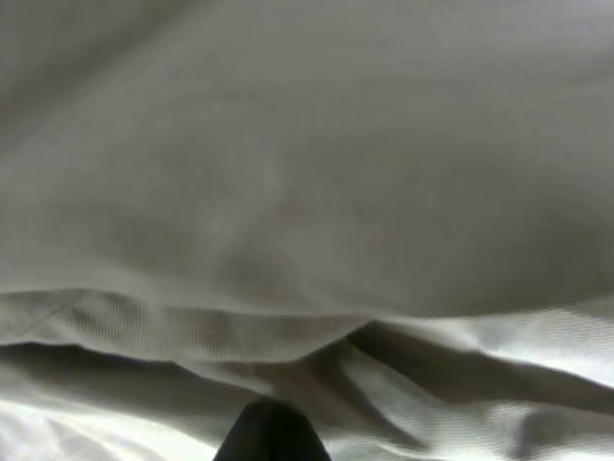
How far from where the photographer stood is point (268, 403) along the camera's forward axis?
0.309 ft

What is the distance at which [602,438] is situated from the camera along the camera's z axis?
9.2 cm

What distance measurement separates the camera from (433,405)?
9.6 centimetres

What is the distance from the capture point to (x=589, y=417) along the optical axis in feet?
0.306

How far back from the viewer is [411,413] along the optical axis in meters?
0.097
